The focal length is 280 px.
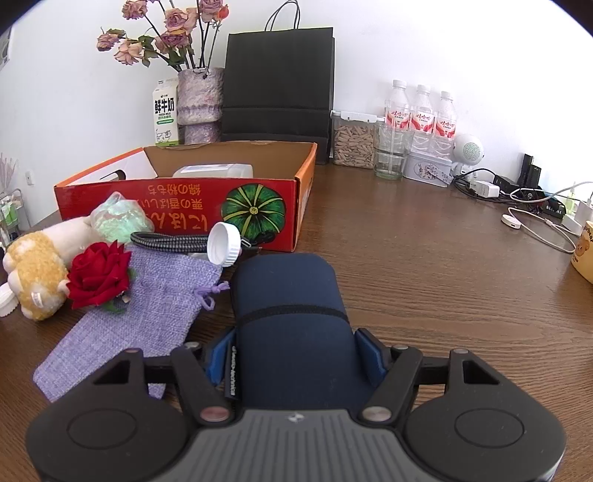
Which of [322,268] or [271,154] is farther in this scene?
[271,154]

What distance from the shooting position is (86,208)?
0.826 feet

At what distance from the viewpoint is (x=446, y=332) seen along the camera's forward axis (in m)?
0.178

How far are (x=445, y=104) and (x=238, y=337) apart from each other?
2.272ft

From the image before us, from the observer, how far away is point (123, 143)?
0.751 meters

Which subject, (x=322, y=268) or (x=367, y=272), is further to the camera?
(x=367, y=272)

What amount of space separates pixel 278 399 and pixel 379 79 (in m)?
0.706

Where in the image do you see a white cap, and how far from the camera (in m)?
(224, 244), 0.171 m

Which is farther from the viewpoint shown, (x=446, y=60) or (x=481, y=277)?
(x=446, y=60)

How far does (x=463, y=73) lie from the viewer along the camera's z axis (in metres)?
0.468

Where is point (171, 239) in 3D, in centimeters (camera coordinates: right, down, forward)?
(-8.8, -2.0, 17.8)

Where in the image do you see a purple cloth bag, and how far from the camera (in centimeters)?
(148, 311), 16.1 centimeters

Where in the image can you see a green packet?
[120, 222]

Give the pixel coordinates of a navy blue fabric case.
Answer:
(289, 293)

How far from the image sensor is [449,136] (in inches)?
20.88

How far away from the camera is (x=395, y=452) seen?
0.138 feet

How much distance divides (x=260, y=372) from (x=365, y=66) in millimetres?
704

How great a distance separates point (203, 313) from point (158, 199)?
13.0 cm

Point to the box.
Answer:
(177, 200)

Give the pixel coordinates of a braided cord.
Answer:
(166, 237)

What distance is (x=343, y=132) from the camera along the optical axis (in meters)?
0.540

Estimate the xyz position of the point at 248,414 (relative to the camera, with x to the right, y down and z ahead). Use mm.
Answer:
(-11, 33, 55)

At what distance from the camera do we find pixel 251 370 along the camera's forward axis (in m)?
0.105
